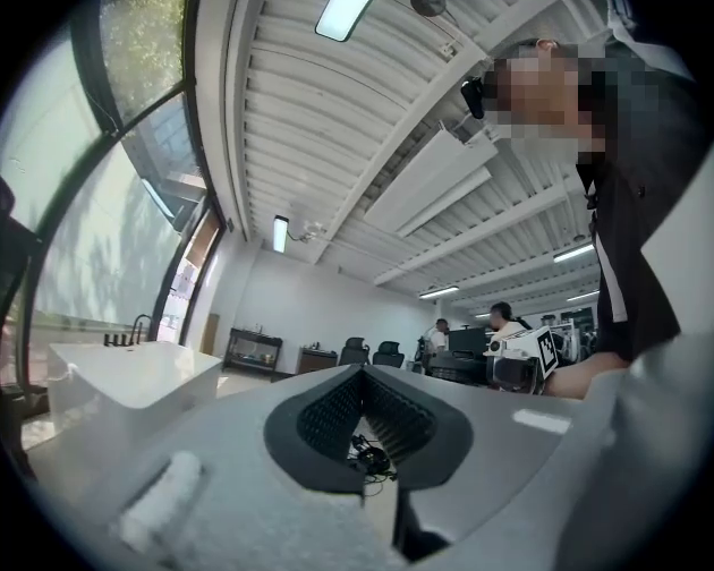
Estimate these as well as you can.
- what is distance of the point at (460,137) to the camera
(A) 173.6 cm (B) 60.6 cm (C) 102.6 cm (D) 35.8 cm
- (C)
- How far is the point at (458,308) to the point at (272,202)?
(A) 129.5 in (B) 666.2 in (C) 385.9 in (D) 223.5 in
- (D)
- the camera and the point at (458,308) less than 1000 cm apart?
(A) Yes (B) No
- (A)
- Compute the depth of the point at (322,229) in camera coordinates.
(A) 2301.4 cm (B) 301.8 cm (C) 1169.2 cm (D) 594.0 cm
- (B)
